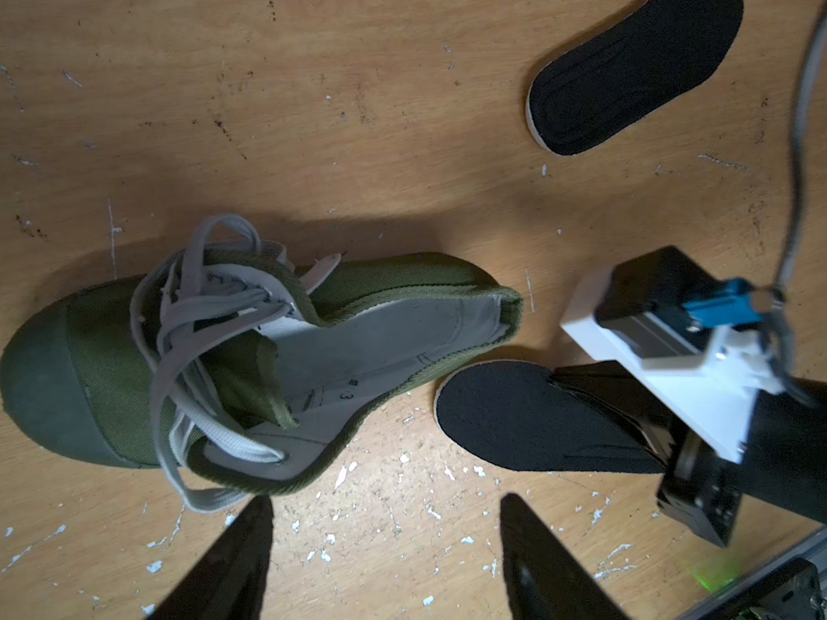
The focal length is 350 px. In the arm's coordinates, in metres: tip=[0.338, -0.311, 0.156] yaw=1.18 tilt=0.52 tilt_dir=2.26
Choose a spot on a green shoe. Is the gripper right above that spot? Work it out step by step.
Green shoe: at (85, 375)
Where the gripper would land: (339, 431)
Offset right in the picture ≈ -0.114 m
Offset up in the picture ≈ 0.023 m
Picture right, in the arm's axes = (cos(yaw), sin(yaw)) = (cos(1.18), sin(1.18)) = (0.381, 0.925)
Picture up, in the arm's axes = (-sin(yaw), cos(yaw)) = (-0.925, 0.381)
Move = offset right × picture right + offset up × picture up = -0.114 × (0.381, 0.925) + 0.023 × (-0.925, 0.381) = (-0.065, -0.097) m
Goal = tip + move = (0.338, -0.311) + (-0.065, -0.097) = (0.273, -0.408) m
Distance to move = √((-0.065)² + (-0.097)²) = 0.117 m
Lined up (within 0.02 m)? 0.117 ≥ 0.02, so no
